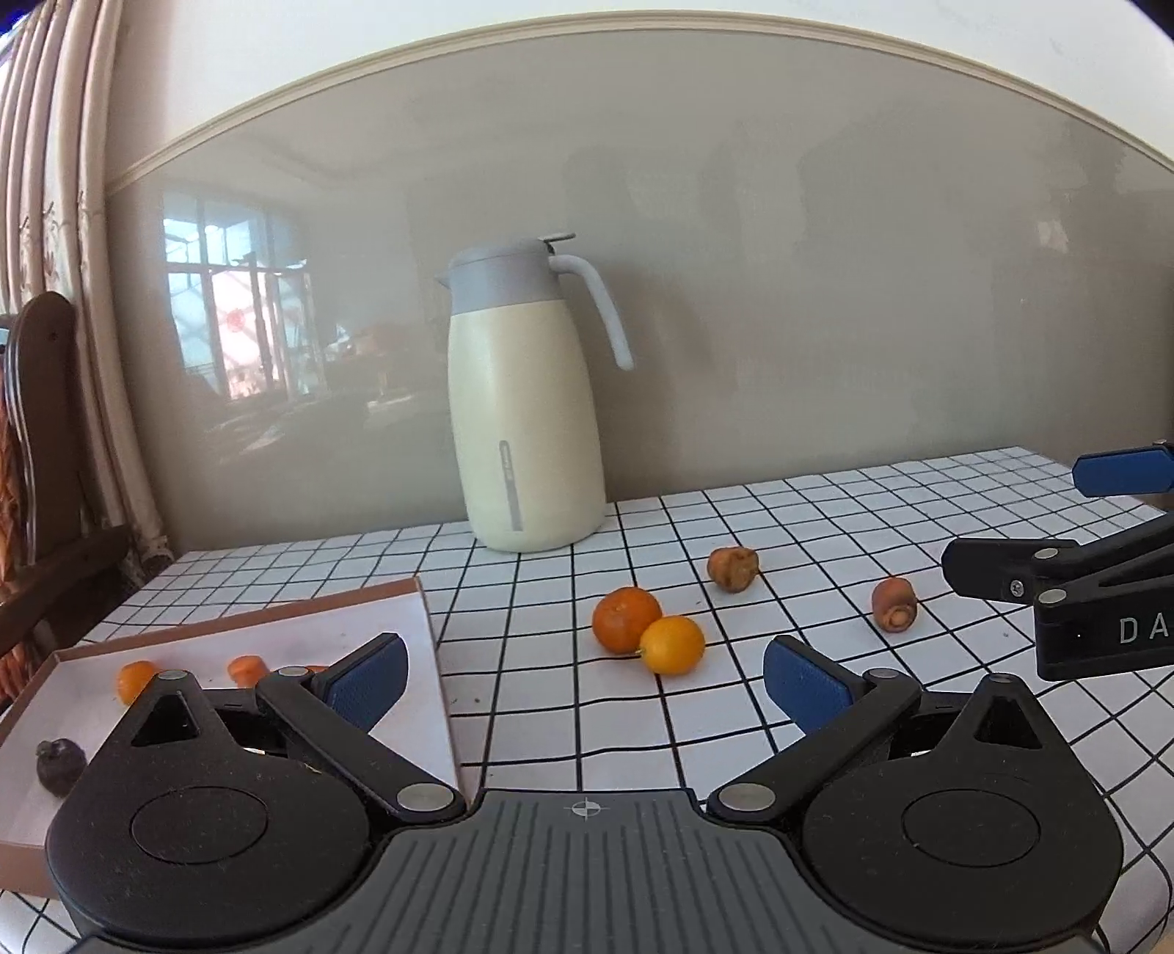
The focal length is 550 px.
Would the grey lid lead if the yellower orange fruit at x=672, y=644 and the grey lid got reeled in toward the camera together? no
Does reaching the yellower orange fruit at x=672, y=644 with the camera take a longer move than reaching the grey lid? no
